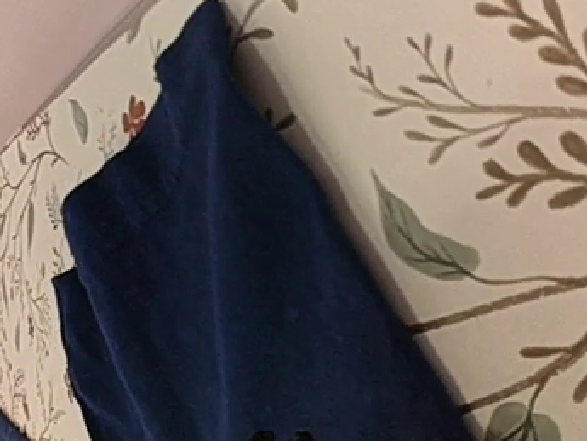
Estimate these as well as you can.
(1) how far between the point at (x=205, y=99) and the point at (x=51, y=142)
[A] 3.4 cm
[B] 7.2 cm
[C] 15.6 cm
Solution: C
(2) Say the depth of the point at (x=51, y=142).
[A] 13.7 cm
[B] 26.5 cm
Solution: B
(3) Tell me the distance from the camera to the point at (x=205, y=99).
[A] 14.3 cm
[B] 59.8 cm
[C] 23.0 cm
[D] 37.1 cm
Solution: A
